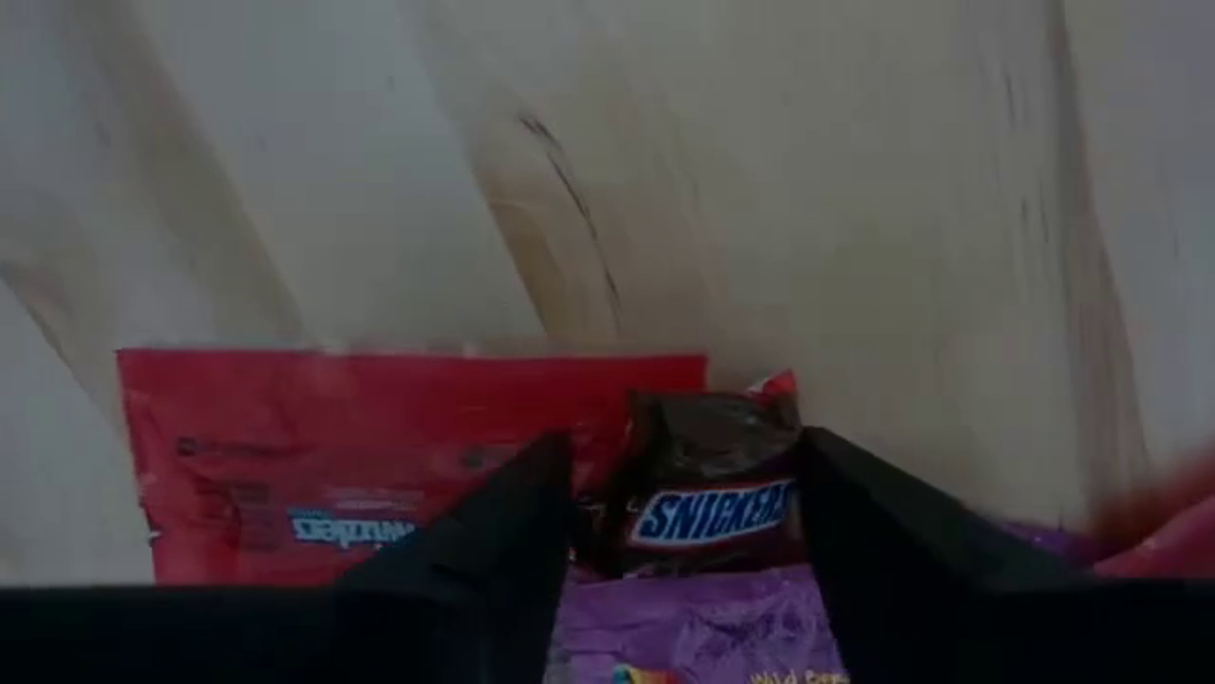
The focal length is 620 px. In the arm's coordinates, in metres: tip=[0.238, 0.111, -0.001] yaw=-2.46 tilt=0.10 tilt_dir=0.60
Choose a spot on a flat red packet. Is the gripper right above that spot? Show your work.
Flat red packet: pixel (380, 474)
Where the gripper would land: (672, 451)
Error right in the image ≈ -0.057 m
Error up in the image ≈ -0.012 m
Image right, in the arm's axes = (cos(yaw), sin(yaw)) = (cos(-2.46), sin(-2.46)) = (-0.777, -0.630)
Image up, in the arm's axes = (-sin(yaw), cos(yaw)) = (0.630, -0.777)
Move = error right × image right + error up × image up = -0.057 × (-0.777, -0.630) + (-0.012) × (0.630, -0.777) = (0.037, 0.045) m
New position = tip + move = (0.238, 0.111) + (0.037, 0.045) = (0.275, 0.156) m
Length of the move = √(0.037² + 0.045²) = 0.058 m
Lined up (within 0.02 m)? 0.058 ≥ 0.02, so no
